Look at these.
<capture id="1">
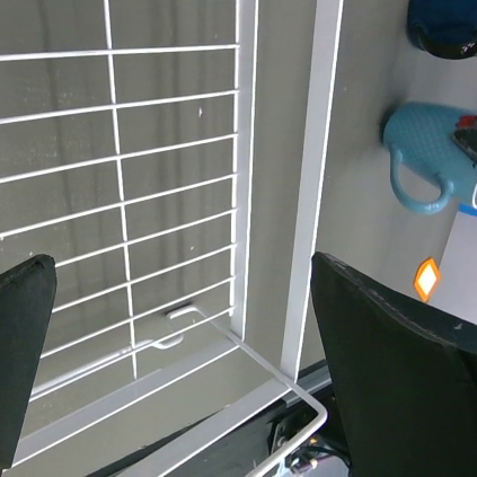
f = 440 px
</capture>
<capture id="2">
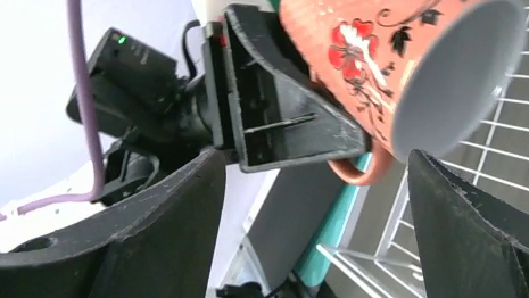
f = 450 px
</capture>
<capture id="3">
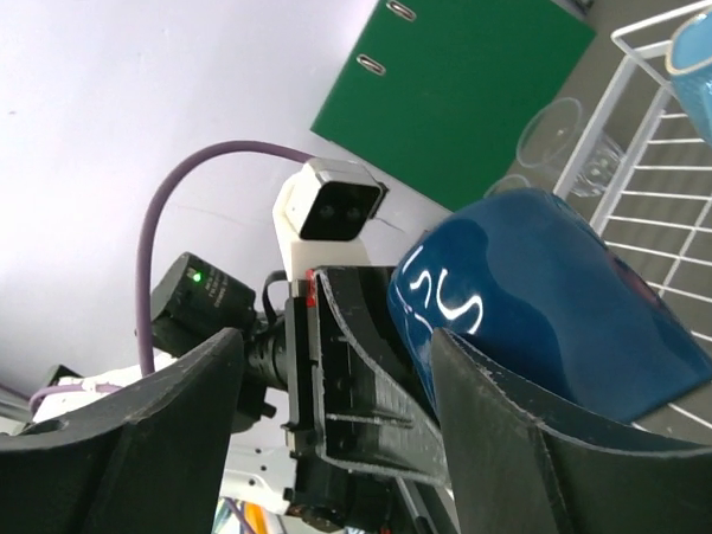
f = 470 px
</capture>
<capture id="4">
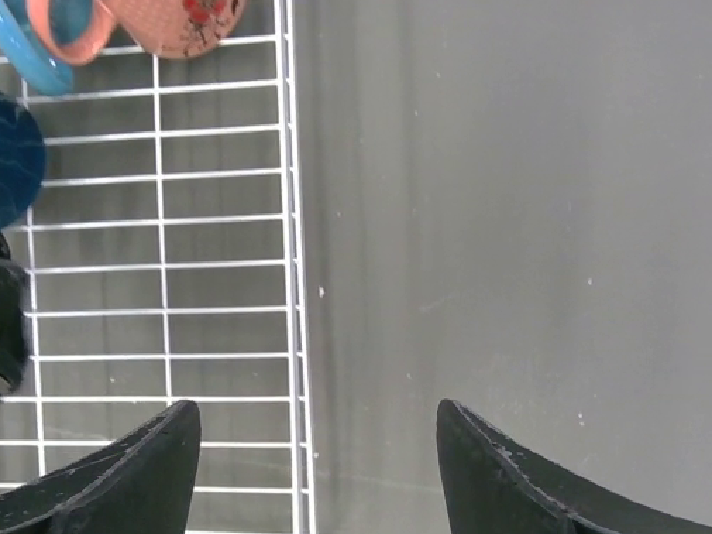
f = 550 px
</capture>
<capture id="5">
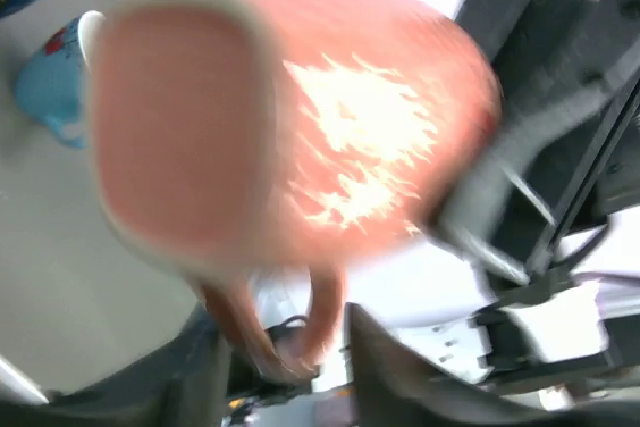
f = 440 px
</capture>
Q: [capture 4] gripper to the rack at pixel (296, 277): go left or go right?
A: left
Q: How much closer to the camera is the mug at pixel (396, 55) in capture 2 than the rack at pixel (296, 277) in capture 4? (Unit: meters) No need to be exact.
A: 0.21 m
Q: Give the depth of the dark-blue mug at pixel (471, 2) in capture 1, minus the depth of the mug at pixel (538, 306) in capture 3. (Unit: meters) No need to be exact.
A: 0.23 m
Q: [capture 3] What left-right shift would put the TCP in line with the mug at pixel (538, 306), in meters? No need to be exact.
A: 0.06 m right
